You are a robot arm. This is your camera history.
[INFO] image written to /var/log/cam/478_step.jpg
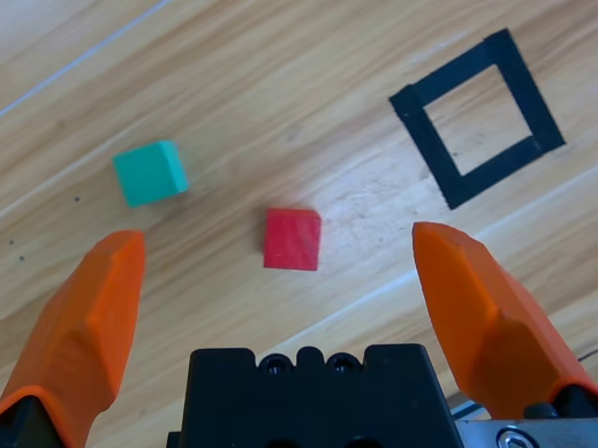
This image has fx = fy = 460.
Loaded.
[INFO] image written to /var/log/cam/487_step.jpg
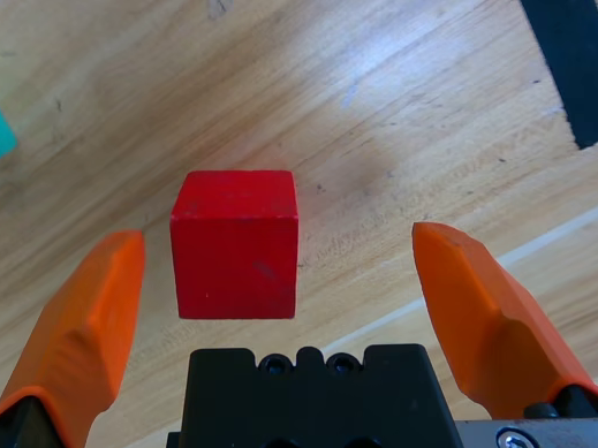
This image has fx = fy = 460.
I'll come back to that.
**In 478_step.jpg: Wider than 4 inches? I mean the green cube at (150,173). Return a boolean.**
false

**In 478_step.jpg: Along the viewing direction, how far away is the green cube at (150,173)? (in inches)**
12.8

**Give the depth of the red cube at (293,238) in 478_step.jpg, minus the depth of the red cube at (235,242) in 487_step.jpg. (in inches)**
7.4

